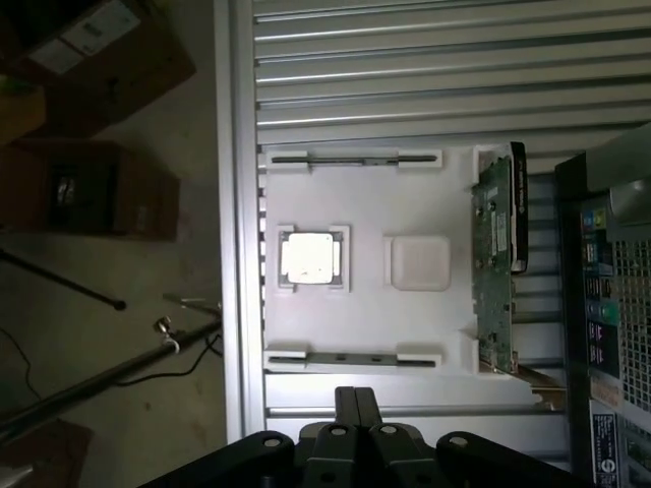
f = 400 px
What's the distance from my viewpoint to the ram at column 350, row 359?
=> around 333 millimetres
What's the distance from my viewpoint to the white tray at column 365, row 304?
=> around 344 millimetres
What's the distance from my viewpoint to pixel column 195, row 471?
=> around 86 millimetres
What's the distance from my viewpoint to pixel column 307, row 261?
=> around 337 millimetres
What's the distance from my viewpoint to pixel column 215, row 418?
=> around 1215 millimetres
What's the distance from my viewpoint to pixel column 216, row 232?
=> around 1227 millimetres
